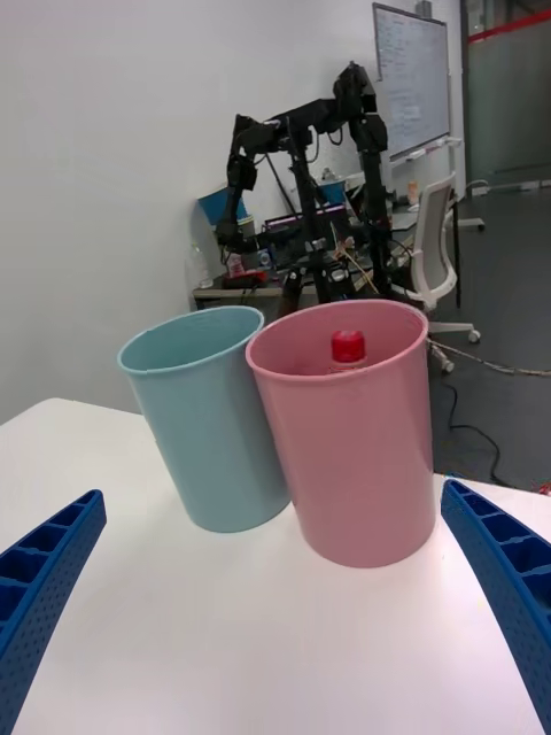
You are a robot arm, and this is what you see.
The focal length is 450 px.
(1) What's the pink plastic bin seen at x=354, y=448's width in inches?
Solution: 5.5
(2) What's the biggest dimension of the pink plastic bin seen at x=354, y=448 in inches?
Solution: 10.4
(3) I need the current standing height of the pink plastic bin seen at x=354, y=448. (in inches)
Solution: 8.8
